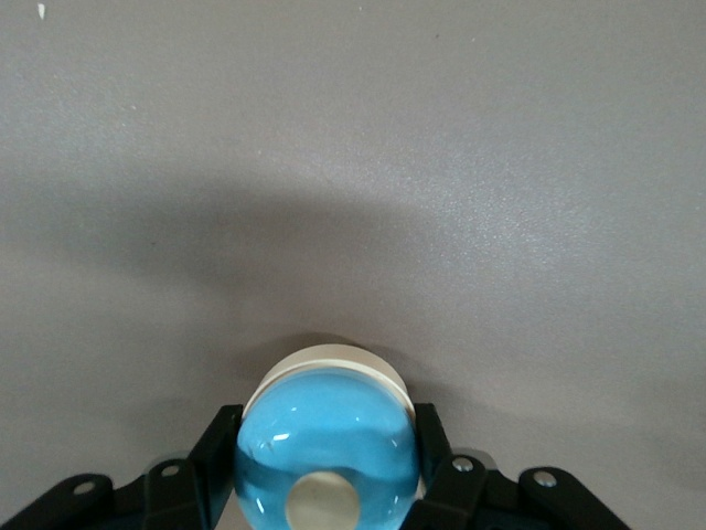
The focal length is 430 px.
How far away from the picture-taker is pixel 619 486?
0.167 metres

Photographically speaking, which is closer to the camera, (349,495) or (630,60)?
(349,495)

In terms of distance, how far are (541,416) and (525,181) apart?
0.090 metres

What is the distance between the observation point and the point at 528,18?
0.148m

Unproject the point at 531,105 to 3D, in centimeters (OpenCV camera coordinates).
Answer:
(6.3, -5.8, 15.1)

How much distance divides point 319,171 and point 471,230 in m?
0.059

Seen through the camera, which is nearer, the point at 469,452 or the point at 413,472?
the point at 413,472

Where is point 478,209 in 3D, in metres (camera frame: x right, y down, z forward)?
(0.045, -0.021, 0.155)

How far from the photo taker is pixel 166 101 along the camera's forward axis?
152 millimetres

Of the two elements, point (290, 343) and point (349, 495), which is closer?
point (349, 495)

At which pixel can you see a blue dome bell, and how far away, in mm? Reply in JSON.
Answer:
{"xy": [329, 438], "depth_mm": 121}

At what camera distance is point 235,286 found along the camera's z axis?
159 mm

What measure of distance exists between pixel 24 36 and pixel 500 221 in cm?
18.1

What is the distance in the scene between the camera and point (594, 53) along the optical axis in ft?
0.490

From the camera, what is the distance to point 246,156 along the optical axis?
0.154 m

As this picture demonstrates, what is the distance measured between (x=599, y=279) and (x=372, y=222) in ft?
0.287

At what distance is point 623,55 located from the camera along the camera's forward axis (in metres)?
0.149

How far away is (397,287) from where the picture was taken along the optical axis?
0.159 m
